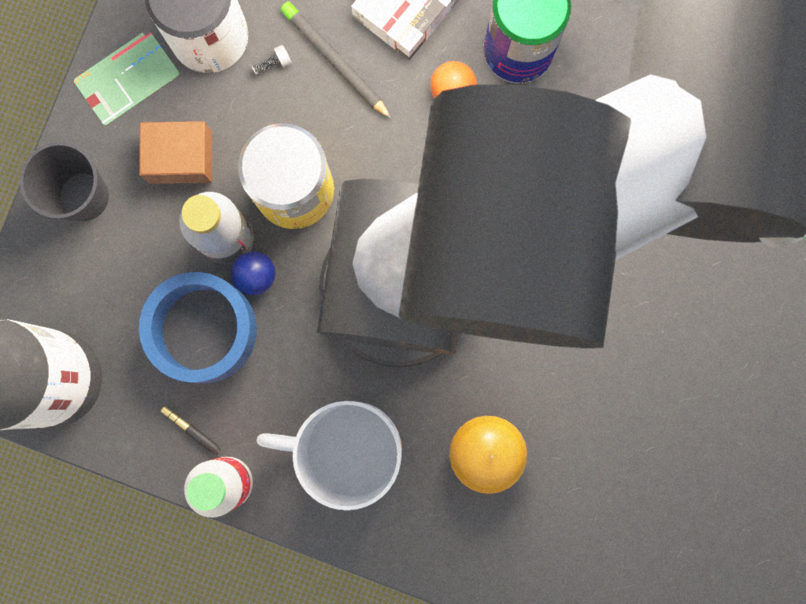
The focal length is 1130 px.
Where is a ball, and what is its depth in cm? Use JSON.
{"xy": [253, 273], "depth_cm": 100.8}
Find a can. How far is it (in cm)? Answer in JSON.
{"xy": [524, 37], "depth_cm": 94.2}
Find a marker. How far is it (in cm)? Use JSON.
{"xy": [334, 57], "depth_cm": 105.4}
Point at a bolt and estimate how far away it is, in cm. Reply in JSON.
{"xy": [278, 57], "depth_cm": 105.2}
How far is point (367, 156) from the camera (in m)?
1.058
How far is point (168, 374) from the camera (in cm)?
99.2
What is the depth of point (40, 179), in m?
1.009
